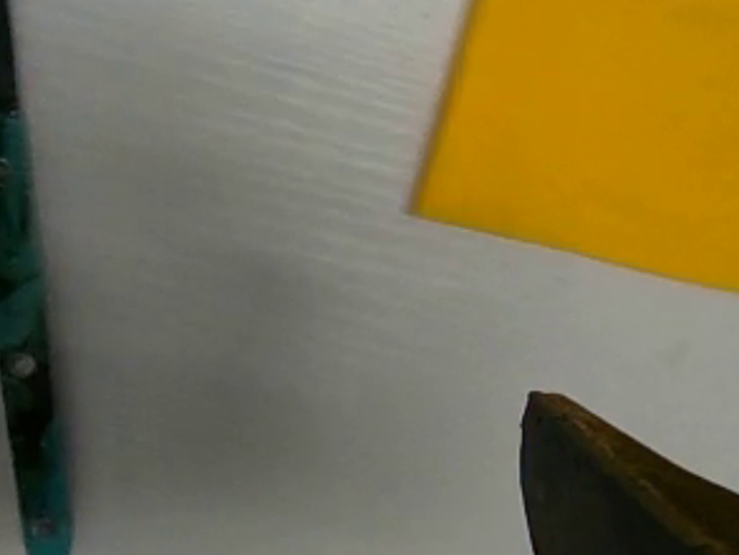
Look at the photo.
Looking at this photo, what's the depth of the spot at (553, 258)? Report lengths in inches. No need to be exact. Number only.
10
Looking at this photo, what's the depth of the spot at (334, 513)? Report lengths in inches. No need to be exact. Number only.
10
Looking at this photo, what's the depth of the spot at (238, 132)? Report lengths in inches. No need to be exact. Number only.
9
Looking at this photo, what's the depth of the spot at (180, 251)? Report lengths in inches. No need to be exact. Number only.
9
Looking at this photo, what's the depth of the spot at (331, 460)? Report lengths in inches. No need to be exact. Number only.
10
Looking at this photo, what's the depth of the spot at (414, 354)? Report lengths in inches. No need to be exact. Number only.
10
